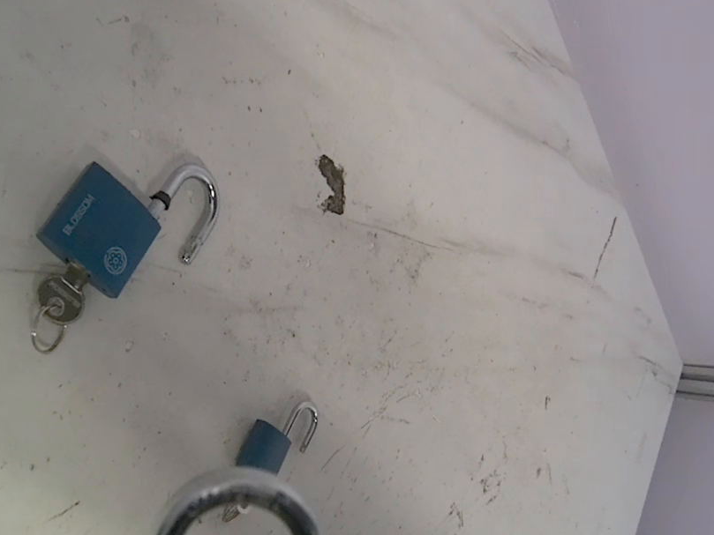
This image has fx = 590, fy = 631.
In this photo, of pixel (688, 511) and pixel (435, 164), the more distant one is pixel (688, 511).
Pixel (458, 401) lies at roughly 43.2 cm from the camera.
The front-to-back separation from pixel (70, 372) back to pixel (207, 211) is 5.2 cm.
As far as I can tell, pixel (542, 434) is 52.9 cm from the camera.
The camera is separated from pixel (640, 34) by 54.5 cm.
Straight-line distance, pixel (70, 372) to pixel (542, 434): 41.9 cm.
